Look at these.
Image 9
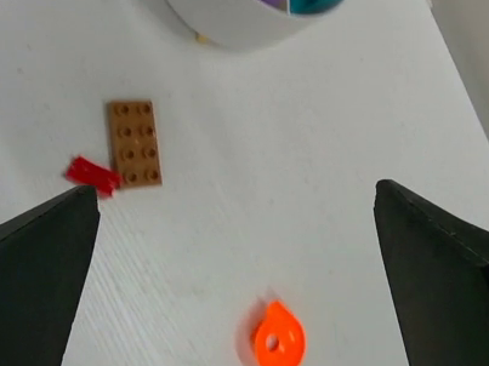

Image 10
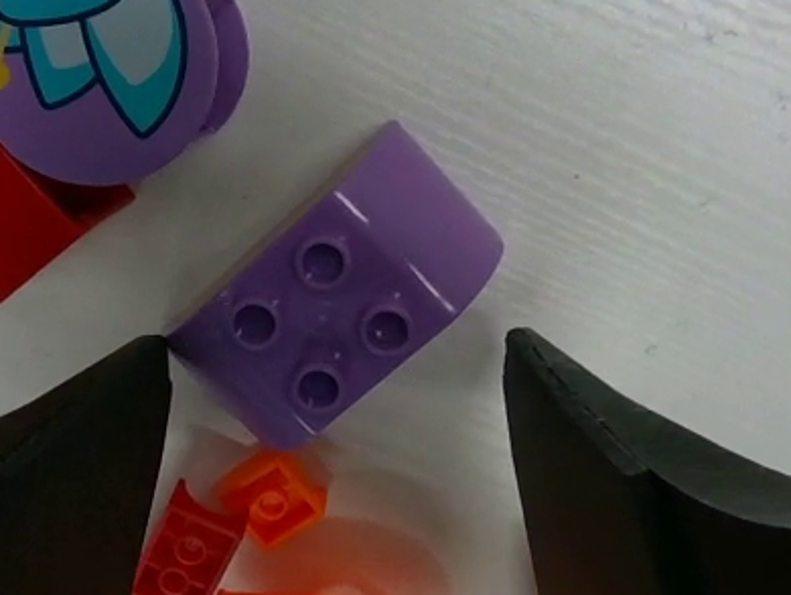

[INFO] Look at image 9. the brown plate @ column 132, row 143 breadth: 33 millimetres
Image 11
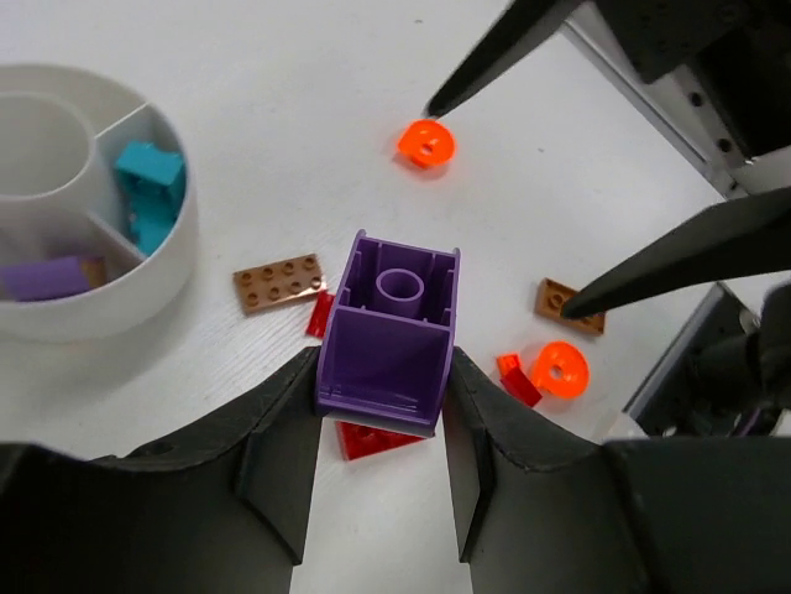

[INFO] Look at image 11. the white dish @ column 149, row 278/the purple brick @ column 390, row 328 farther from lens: the white dish
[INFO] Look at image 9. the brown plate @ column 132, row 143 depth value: 339 millimetres
